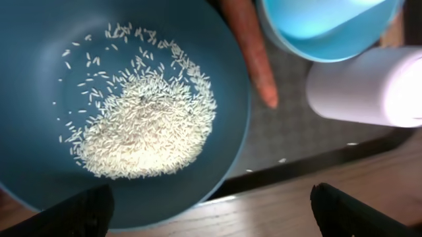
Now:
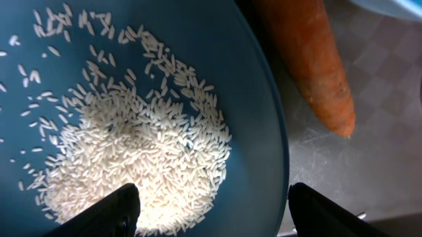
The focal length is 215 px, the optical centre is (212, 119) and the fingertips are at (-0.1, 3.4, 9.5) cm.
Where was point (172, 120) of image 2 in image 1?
[182, 95]
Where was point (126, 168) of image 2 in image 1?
[151, 122]
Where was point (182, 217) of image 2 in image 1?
[181, 159]
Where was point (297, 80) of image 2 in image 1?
[251, 76]
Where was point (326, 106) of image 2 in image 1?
[265, 89]
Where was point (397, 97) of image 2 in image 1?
[296, 92]
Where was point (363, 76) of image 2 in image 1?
[281, 79]
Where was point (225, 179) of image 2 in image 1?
[211, 132]
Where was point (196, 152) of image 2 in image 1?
[194, 116]
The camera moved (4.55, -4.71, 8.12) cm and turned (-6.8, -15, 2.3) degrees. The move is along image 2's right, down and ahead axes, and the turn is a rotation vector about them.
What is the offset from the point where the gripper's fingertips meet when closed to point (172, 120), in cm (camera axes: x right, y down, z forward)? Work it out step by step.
Match in image 1: (182, 95)
Lens distortion: small
Without the rotation = (182, 95) rotated by (6.8, 15, -2.3) degrees = (237, 69)
Parallax in x = 237 - 172 = 65 px
Pixels from centre = 237 - 212 = 25 px
Depth = (focal length * move right - pixels from centre * move ahead) / parallax = (215 * 4.55 - 25 * 8.12) / 65 = (978.25 - 203) / 65 = 775.25 / 65 = 11.9 cm
Right of the camera = (x - centre x) * depth / focal length = (172 - 212) * 11.9 / 215 = -2.2 cm
Down from the camera = (y - centre y) * depth / focal length = (120 - 119) * 11.9 / 215 = 0.1 cm
From the fingertips = (right, down, depth) - fingertips = (-2.2, 0.1, 11.9) - (-0.1, 3.4, 9.5) = (-2.1, -3.3, 2.4) cm
Between the fingers? no
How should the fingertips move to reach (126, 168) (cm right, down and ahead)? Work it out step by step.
Match in image 1: (151, 122)
Lens distortion: small
Without the rotation = (151, 122) rotated by (6.8, 15, -2.3) degrees = (208, 98)
Parallax in x = 208 - 126 = 82 px
Pixels from centre = 208 - 212 = -4 px
Depth = (focal length * move right - pixels from centre * move ahead) / parallax = (215 * 4.55 - (-4) * 8.12) / 82 = (978.25 - (-32.48)) / 82 = 1010.73 / 82 = 12.3 cm
Right of the camera = (x - centre x) * depth / focal length = (126 - 212) * 12.3 / 215 = -4.9 cm
Down from the camera = (y - centre y) * depth / focal length = (168 - 119) * 12.3 / 215 = 2.8 cm
From the fingertips = (right, down, depth) - fingertips = (-4.9, 2.8, 12.3) - (-0.1, 3.4, 9.5) = (-4.8, -0.6, 2.8) cm
Between the fingers? no
